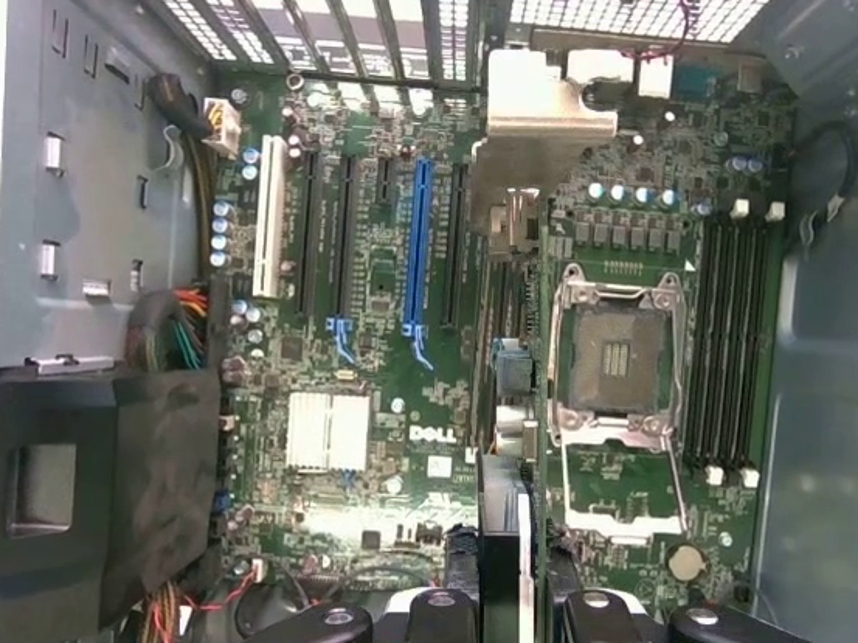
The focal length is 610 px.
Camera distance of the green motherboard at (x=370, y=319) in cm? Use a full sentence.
The distance from the camera to the green motherboard at (x=370, y=319) comes out to 34.2 cm.
